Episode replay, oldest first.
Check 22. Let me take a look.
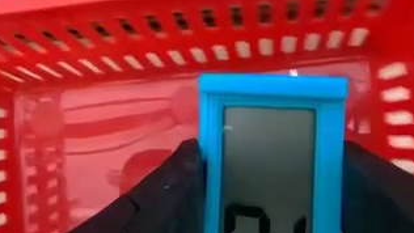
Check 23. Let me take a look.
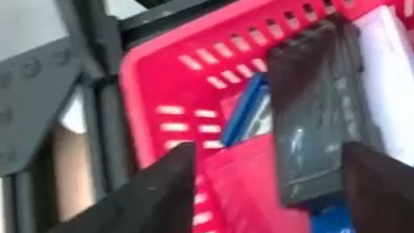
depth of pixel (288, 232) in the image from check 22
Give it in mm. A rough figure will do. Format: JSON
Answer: {"estimate_mm": 94}
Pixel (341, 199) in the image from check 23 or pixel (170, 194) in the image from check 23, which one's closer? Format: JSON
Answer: {"estimate": "pixel (170, 194) in the image from check 23"}
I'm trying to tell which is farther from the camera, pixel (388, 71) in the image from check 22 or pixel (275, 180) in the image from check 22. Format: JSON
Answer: {"estimate": "pixel (388, 71) in the image from check 22"}
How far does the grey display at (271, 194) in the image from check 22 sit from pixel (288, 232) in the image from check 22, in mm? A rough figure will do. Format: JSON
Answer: {"estimate_mm": 9}
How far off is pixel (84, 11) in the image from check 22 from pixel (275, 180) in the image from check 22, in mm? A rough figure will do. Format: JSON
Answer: {"estimate_mm": 56}
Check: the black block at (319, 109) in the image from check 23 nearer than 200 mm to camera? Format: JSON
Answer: {"estimate": true}
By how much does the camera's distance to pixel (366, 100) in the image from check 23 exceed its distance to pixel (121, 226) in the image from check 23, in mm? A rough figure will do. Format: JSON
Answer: {"estimate_mm": 64}
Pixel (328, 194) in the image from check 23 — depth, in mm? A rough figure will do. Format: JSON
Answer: {"estimate_mm": 126}
